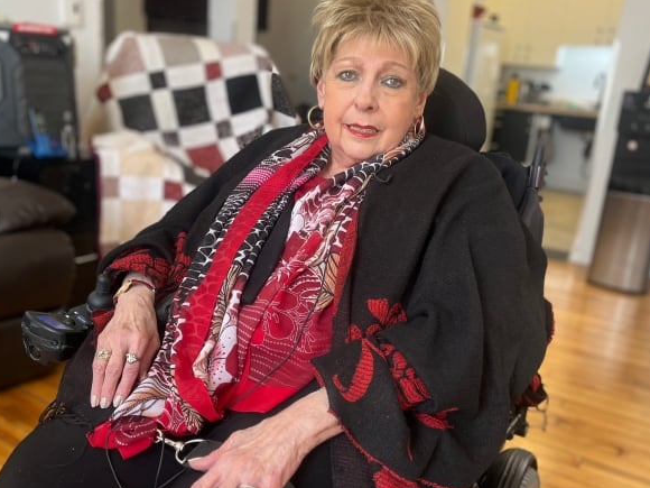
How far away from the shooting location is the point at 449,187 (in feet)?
3.27

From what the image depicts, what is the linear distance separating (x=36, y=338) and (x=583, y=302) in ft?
9.37

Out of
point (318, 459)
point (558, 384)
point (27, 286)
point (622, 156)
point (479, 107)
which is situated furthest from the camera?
point (622, 156)

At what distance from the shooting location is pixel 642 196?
3484mm

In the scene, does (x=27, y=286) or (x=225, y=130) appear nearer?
(x=27, y=286)

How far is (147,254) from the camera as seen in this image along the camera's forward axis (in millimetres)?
1136

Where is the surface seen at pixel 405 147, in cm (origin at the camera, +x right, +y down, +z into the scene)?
(13, -16, 108)

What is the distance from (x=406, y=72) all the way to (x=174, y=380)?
23.4 inches

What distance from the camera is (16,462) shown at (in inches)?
34.4

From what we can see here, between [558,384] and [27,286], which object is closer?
[27,286]

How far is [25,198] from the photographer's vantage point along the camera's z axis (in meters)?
1.90

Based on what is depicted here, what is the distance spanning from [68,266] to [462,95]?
1.30 metres

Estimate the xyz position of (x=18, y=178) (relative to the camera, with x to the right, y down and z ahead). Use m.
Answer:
(-1.01, -0.21, 2.18)

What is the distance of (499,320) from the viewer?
2.92 feet

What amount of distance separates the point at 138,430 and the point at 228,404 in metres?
0.14

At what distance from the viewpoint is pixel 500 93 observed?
7.34 m

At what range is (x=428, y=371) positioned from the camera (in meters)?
0.84

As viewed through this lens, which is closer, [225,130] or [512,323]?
[512,323]

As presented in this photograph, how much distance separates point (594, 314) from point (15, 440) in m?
2.51

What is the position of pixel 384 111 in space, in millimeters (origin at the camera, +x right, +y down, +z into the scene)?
(95, -209, 1063)

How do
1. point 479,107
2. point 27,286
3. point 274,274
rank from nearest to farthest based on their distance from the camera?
point 274,274, point 479,107, point 27,286

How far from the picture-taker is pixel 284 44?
16.7 ft

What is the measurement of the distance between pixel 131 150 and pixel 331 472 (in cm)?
184
